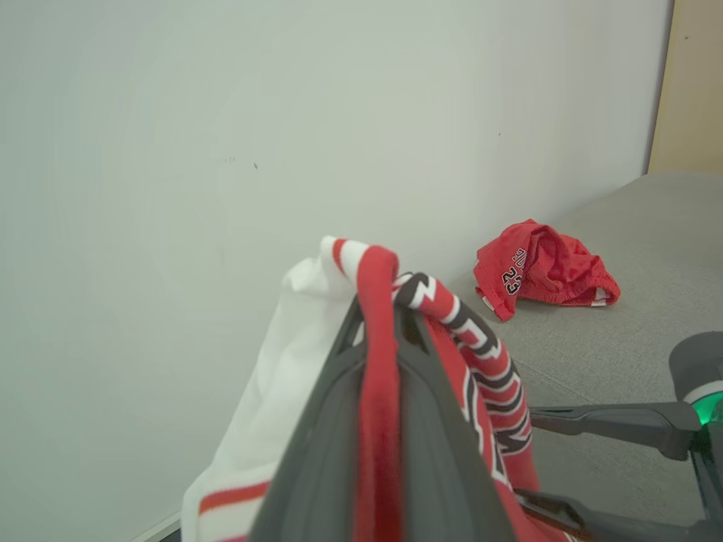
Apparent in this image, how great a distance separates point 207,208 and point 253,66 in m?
0.208

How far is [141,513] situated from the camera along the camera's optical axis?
590 mm

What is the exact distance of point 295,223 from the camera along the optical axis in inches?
24.39

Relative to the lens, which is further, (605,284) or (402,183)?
(402,183)

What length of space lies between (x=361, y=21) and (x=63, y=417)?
0.730m

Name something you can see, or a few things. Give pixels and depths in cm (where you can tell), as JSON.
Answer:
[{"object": "seat", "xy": [709, 241], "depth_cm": 62.1}, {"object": "fabric", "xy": [378, 300]}]

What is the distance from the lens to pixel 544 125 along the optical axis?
933mm

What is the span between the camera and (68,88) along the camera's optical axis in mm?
413

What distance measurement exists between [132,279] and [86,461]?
28.7cm

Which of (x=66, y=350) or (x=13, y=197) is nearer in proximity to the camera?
(x=13, y=197)

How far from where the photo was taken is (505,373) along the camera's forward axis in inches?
5.36

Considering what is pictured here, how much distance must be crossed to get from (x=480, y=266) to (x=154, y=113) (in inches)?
19.69

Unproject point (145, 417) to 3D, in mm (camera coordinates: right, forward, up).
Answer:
(-333, 559, -227)

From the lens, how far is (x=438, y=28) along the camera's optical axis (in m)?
0.660

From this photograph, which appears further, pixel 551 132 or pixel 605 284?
pixel 551 132

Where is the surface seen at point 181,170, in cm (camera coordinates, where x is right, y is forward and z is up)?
(-24.2, 50.3, 13.6)

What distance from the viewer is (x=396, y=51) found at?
62.8cm

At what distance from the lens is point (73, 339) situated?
1.579 ft
